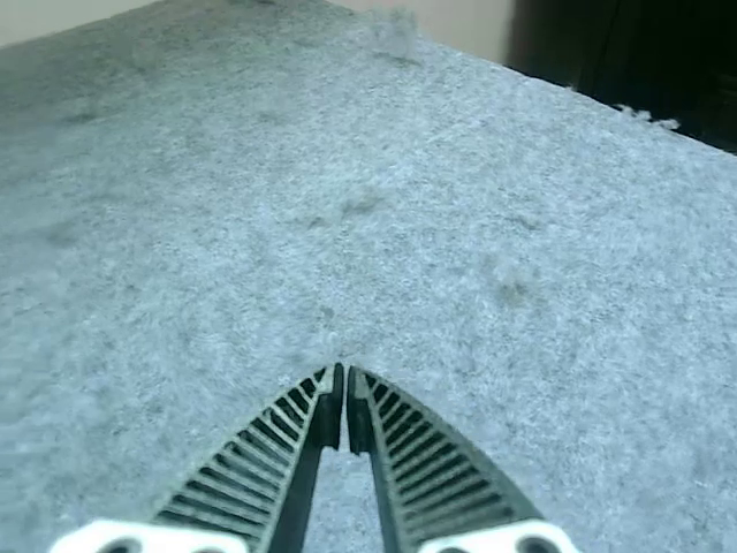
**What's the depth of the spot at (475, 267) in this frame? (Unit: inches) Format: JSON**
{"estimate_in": 10.0}

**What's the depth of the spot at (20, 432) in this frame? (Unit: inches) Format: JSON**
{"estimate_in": 7.5}

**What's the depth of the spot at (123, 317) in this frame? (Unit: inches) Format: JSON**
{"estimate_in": 8.9}

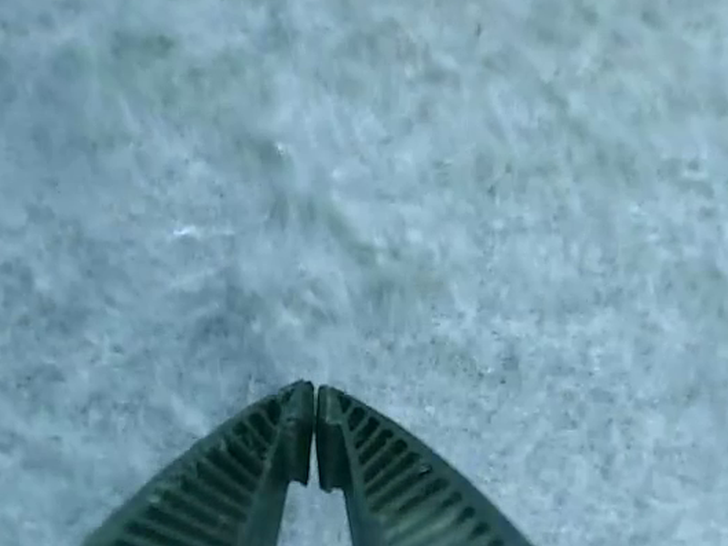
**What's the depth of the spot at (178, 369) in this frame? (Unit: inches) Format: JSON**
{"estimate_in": 5.3}

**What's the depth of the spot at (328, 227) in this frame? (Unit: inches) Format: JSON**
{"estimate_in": 5.6}

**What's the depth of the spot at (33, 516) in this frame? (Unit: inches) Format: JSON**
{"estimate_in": 5.0}

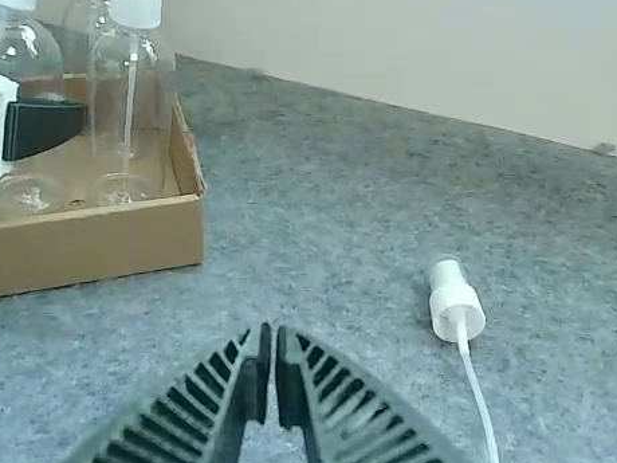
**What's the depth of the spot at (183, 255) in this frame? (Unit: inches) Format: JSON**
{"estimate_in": 11.6}

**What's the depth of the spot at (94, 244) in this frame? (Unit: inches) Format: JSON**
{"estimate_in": 10.8}

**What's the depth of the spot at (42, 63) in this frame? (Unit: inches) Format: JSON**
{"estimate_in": 11.2}

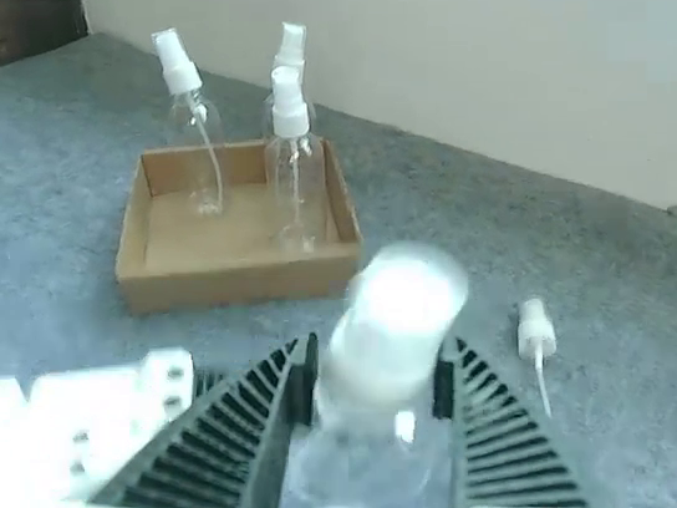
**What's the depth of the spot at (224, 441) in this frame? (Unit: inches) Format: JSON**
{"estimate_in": 3.7}

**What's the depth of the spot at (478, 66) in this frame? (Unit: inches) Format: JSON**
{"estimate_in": 19.1}

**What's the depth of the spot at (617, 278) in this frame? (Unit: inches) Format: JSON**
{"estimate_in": 15.1}

